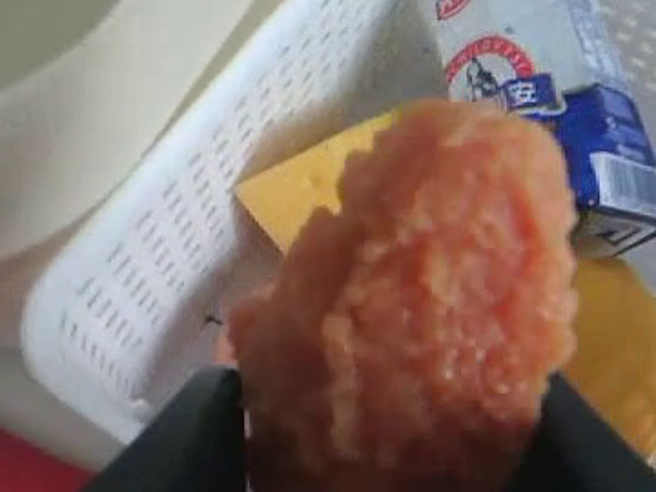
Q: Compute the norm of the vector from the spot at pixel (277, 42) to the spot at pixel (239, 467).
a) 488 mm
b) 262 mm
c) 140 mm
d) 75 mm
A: c) 140 mm
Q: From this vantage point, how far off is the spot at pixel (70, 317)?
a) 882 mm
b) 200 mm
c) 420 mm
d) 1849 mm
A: b) 200 mm
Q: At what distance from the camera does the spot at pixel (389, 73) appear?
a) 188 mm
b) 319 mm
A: b) 319 mm
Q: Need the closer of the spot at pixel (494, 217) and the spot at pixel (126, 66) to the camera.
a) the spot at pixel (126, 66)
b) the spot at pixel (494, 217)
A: b) the spot at pixel (494, 217)
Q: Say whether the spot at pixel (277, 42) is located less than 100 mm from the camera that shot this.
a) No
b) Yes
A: a) No
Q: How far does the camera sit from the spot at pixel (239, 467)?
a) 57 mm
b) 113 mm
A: b) 113 mm
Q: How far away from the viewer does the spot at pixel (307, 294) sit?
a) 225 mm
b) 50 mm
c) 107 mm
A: c) 107 mm
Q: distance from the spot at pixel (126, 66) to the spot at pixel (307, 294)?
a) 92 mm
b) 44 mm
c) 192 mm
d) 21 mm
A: a) 92 mm
